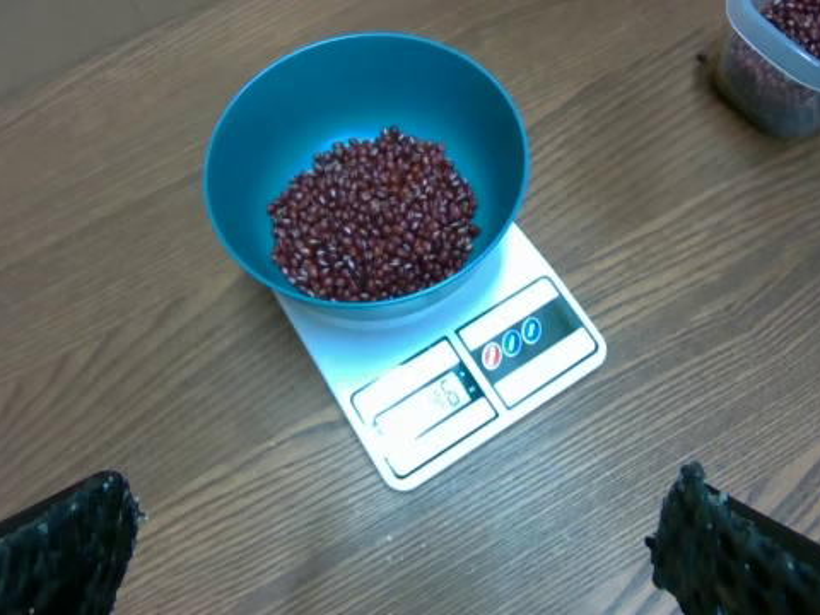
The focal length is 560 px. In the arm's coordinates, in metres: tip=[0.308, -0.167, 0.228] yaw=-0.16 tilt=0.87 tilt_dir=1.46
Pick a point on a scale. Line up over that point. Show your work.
Scale: pixel (515, 333)
Spot straight below the gripper: (426, 538)
Error right in the image ≈ 0.054 m
Error up in the image ≈ 0.113 m
Image right, in the arm's axes = (cos(yaw), sin(yaw)) = (cos(-0.16), sin(-0.16)) = (0.987, -0.159)
Image up, in the arm's axes = (-sin(yaw), cos(yaw)) = (0.159, 0.987)
Move = error right × image right + error up × image up = 0.054 × (0.987, -0.159) + 0.113 × (0.159, 0.987) = (0.071, 0.103) m
New position = tip + move = (0.308, -0.167) + (0.071, 0.103) = (0.379, -0.064) m
Distance to move = √(0.071² + 0.103²) = 0.125 m
Lined up before the move (within 0.02 m)? 0.125 ≥ 0.02, so no
